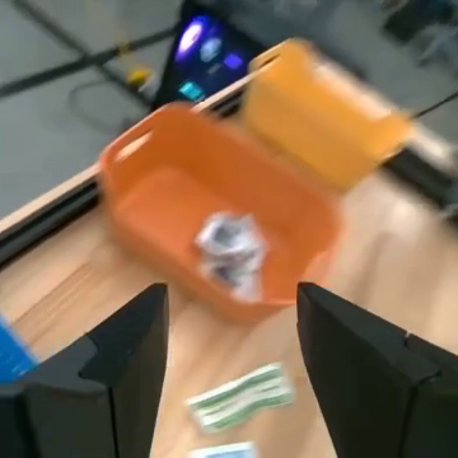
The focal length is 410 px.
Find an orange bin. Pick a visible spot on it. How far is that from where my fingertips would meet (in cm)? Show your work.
Where the fingertips would meet: pixel (236, 304), depth ≈ 11.0 cm
Orange bin: pixel (169, 185), depth ≈ 43.5 cm
Forward = object depth − fingertip depth = 43.5 − 11.0 = 32.5 cm
Right of the fingertips ≈ -4.0 cm
Down from the fingertips ≈ -6.9 cm
Distance = √(forward² + right² + down²) = √(32.5² + (-4.0)² + (-6.9)²) = 33.5 cm
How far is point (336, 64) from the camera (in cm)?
113.9
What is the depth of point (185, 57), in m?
1.27
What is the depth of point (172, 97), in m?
1.38
